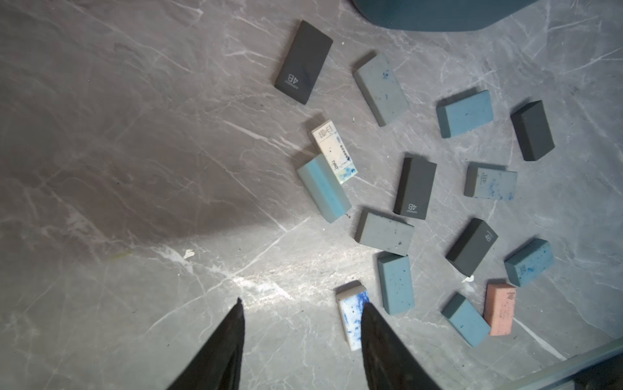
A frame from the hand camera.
Operator: With image rows numbered from the top starting at zero, is the row number of the pink eraser at pixel (x=500, y=291) larger than that of the dark eraser at pixel (x=312, y=44)?
Robot: yes
Operator: To keep the dark eraser at pixel (x=312, y=44) from colliding with the pale blue eraser at pixel (x=464, y=115), which sideways direction in the image should it not be moved, right or left?
Robot: right
Operator: Suppose someone exchanges the positions of the pale blue eraser at pixel (x=464, y=115) and the dark eraser at pixel (x=312, y=44); where would the dark eraser at pixel (x=312, y=44) sit relative to the pale blue eraser at pixel (x=464, y=115) in the photo, right or left?
Robot: right
